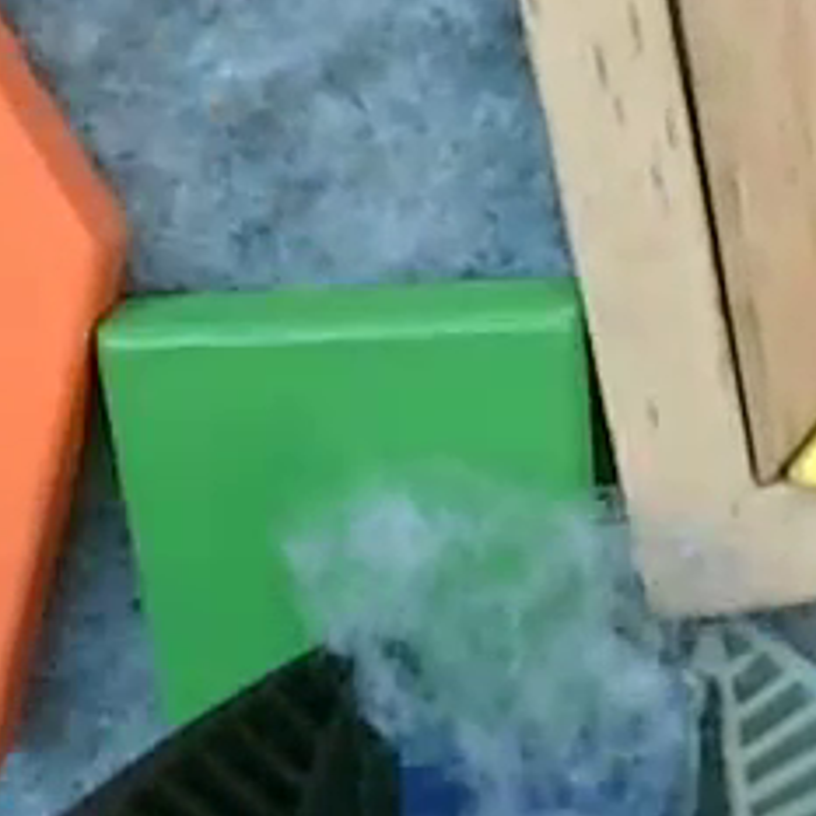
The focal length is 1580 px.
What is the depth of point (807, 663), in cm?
11.4
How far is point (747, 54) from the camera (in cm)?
10.2
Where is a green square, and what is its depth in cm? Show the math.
Position in the image: (260, 408)
Edge pixels: (130, 515), (588, 433)
Span in the image = sqrt((588 - 130)**2 + (515 - 433)**2) = 465 px
Real span ~ 3.5 cm
Depth = focal length * real span / span in the image = 1580 * 3.5 / 465 = 11.9 cm
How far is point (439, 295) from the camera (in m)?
0.114
